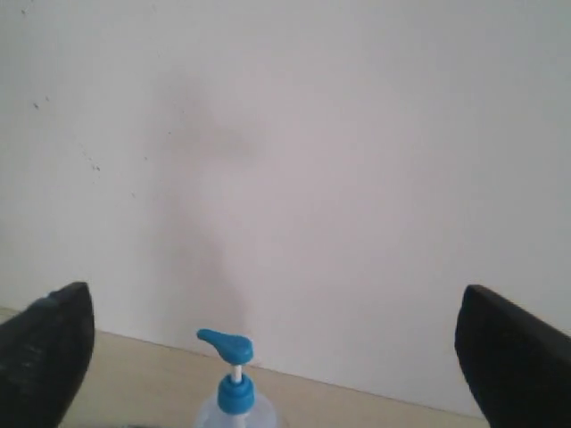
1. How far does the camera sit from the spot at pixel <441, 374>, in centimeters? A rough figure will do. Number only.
68
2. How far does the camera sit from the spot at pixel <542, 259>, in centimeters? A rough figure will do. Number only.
58
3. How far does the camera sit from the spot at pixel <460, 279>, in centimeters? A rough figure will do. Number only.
62
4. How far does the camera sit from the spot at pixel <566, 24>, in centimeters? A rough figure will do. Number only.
49
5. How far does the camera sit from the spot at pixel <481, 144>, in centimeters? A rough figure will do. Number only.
56
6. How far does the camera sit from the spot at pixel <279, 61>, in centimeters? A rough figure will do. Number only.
59
